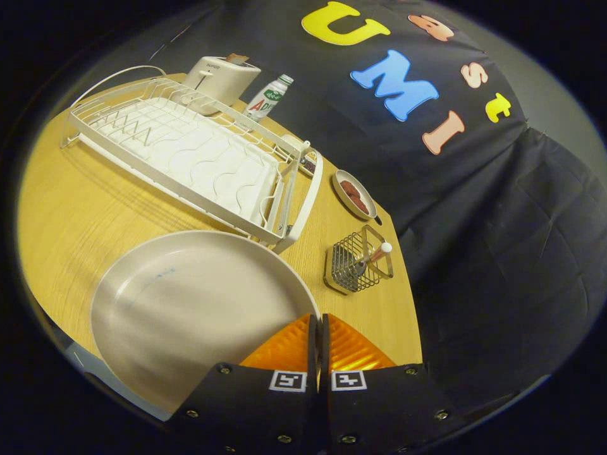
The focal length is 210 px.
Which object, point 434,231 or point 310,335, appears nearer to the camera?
point 310,335

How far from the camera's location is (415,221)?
3.594 feet

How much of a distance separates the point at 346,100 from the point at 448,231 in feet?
3.09

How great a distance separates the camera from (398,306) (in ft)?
1.54

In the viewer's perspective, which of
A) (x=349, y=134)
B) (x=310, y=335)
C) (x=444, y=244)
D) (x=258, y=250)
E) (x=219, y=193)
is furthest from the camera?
(x=444, y=244)

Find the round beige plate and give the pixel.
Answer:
(191, 309)

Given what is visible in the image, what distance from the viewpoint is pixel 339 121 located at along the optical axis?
2.480 feet

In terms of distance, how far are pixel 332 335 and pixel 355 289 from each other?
10.02 inches

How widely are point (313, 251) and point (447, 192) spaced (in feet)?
3.46

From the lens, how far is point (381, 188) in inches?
39.38

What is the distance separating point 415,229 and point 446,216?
0.692ft

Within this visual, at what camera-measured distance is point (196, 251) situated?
16.6cm

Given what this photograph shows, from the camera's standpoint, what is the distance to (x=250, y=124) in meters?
0.35

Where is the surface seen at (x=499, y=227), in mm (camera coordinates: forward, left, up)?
(695, -981, 18)

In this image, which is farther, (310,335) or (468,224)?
(468,224)

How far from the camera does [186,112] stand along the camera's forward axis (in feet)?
0.99

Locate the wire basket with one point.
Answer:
(358,260)

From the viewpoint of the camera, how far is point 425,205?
107.2 cm

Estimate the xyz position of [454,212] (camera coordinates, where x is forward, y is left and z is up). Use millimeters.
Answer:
(948, -849, 108)
